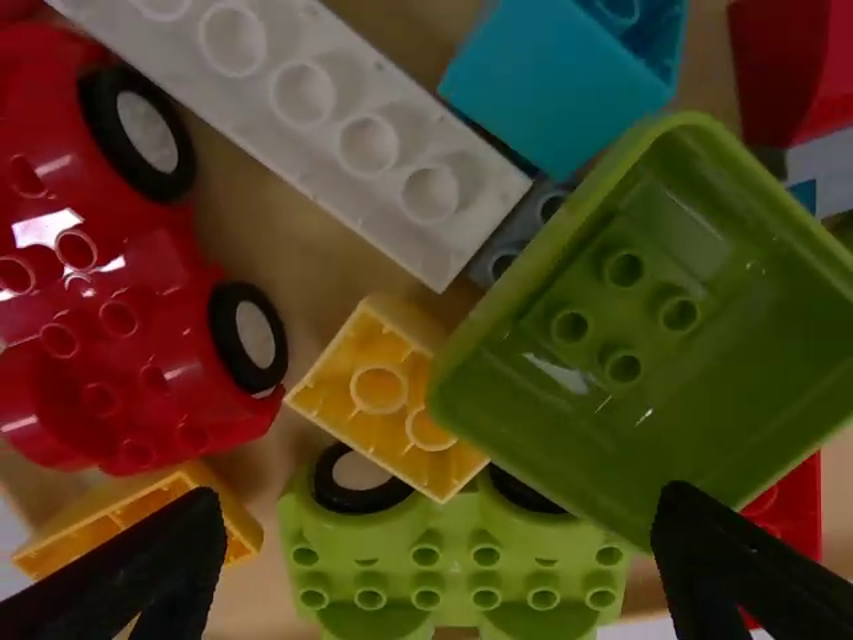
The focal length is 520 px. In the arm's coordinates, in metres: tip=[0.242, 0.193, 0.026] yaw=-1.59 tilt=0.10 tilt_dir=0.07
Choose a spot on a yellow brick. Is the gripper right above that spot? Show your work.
Yellow brick: pixel (381, 386)
Spot straight below the gripper: (441, 443)
Gap right in the image: about -0.014 m
Gap up in the image: about 0.011 m
Image right, in the arm's axes = (cos(yaw), sin(yaw)) = (cos(-1.59), sin(-1.59)) = (-0.019, -1.000)
Image up, in the arm's axes = (-sin(yaw), cos(yaw)) = (1.000, -0.019)
Move = gap right * image right + gap up * image up = -0.014 * (-0.019, -1.000) + 0.011 * (1.000, -0.019) = (0.011, 0.014) m
Target = tip + move = (0.242, 0.193) + (0.011, 0.014) = (0.253, 0.207) m
Length of the move = sqrt(0.011^2 + 0.014^2) = 0.018 m
Lined up (within 0.02 m)? 0.018 < 0.02, so yes
